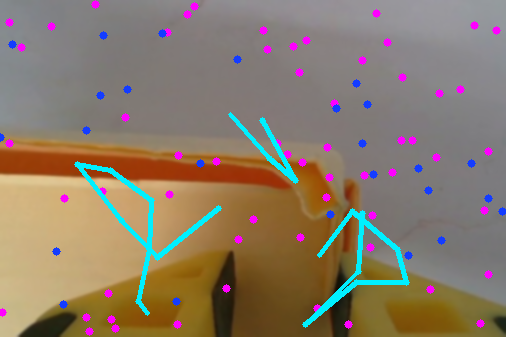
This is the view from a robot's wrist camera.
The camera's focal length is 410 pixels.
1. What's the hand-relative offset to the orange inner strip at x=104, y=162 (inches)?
left: 1.8 / up: 0.8 / forward: 0.7
